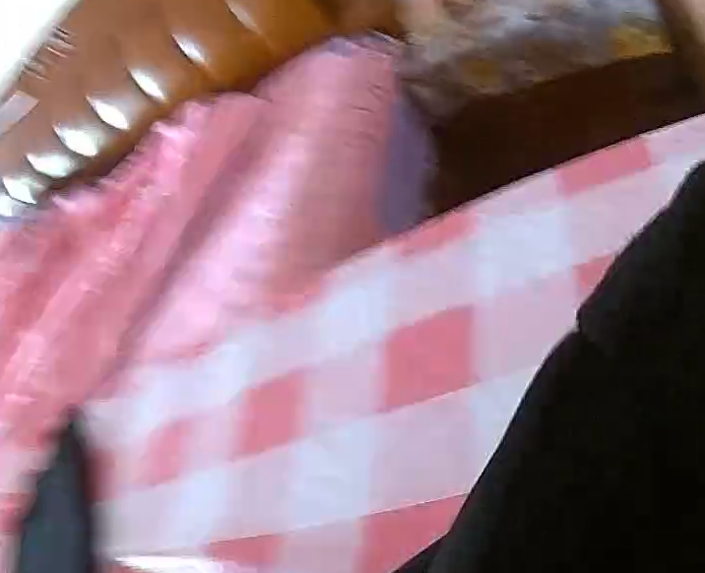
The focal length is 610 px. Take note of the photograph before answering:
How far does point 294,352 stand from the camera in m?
0.40

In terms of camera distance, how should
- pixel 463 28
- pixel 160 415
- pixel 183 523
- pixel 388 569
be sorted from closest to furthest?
pixel 388 569, pixel 183 523, pixel 160 415, pixel 463 28

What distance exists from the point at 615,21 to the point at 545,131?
0.990 feet

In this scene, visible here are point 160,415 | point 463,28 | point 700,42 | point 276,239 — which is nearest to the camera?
point 160,415

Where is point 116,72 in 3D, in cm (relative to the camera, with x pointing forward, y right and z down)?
(157.2, -67.9, -62.6)

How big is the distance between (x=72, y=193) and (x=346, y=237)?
1.05 meters

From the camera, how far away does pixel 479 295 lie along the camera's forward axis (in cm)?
32.1

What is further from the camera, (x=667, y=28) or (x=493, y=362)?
(x=667, y=28)

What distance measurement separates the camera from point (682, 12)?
1.05 metres

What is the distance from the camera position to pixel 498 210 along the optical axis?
0.36 m

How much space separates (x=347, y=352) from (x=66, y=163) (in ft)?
5.73

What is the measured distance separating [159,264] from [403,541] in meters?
0.84

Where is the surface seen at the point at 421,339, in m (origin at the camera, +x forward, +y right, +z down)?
(0.327, 0.037, 0.028)

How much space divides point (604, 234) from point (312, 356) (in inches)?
7.44

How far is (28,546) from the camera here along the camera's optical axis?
1.661 ft

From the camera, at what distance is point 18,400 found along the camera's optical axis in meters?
0.90

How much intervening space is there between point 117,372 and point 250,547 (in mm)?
629

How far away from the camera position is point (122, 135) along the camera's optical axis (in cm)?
167.9

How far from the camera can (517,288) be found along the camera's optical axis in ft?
1.00

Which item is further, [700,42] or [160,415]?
[700,42]

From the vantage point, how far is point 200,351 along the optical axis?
48.7 cm

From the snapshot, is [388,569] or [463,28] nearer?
[388,569]

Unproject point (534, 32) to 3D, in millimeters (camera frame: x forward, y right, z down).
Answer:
(1131, 339, -531)
